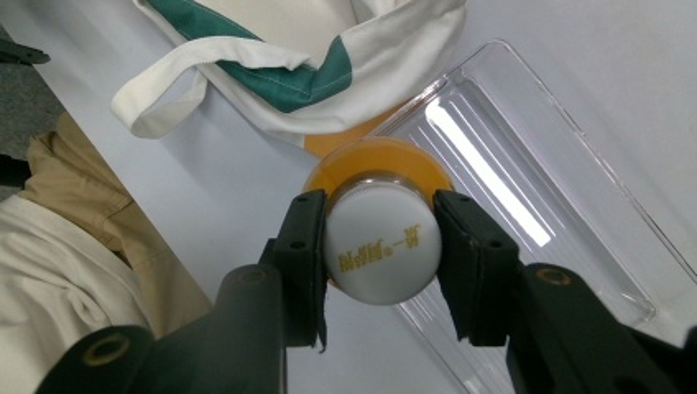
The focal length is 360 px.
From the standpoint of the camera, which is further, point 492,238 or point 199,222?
point 199,222

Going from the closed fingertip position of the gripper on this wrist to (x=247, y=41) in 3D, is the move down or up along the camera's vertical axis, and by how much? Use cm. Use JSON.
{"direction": "up", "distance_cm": 10.7}

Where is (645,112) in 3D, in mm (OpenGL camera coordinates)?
(237, 68, -281)

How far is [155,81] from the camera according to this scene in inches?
8.70

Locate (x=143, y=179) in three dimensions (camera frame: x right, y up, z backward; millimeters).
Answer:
(-189, 17, -331)

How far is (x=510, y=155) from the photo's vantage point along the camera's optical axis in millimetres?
292

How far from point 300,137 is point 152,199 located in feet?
0.520

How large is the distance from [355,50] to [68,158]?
40.1 cm

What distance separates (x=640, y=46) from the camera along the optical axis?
0.912 feet

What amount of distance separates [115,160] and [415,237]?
1.121ft

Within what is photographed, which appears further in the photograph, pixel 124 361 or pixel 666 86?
pixel 666 86

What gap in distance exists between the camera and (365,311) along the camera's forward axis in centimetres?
31.7

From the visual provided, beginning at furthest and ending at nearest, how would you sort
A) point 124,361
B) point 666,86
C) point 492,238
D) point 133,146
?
1. point 133,146
2. point 666,86
3. point 492,238
4. point 124,361

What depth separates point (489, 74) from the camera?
290 millimetres

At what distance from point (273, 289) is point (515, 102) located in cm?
28.5

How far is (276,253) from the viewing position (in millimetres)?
76

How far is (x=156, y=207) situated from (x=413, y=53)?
26.5 cm

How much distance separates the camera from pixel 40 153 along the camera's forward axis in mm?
426

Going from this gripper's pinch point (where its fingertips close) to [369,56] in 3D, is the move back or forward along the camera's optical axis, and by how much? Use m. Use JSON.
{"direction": "forward", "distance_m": 0.096}

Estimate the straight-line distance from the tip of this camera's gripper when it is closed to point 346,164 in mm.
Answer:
21

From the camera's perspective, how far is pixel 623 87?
281 mm

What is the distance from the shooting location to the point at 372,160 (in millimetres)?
115

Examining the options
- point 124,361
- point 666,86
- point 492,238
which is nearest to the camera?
point 124,361

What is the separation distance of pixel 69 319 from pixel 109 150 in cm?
20.5

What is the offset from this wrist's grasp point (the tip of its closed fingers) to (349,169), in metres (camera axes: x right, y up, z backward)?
(-0.008, 0.017, -0.003)

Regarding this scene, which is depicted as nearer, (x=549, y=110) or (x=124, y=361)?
(x=124, y=361)

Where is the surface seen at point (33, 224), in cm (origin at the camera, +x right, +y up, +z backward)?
(-36.4, -3.1, -41.1)
